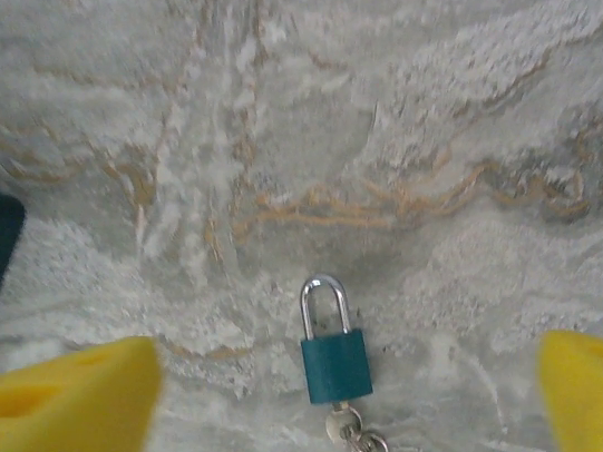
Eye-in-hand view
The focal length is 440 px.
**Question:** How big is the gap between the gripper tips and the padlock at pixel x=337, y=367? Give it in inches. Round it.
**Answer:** around 3 in

